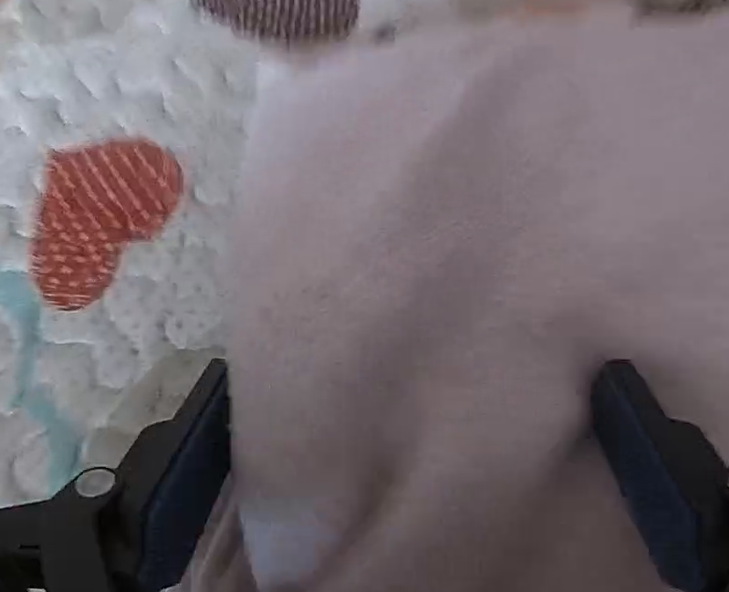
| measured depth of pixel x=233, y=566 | 11.4 centimeters |
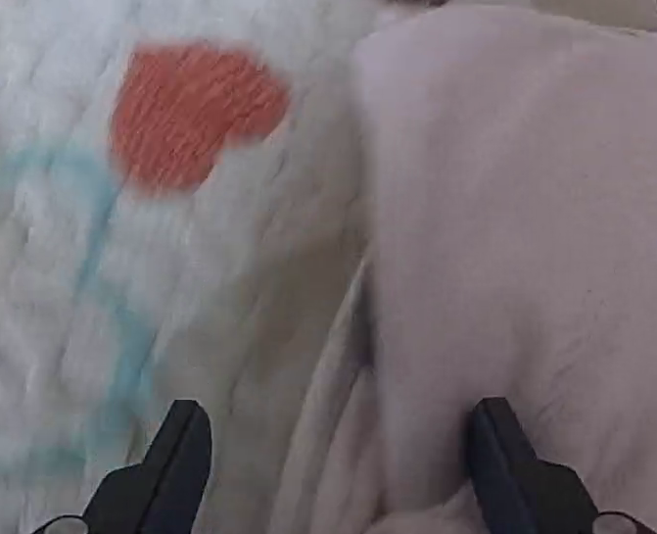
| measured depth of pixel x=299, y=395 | 14.6 centimeters |
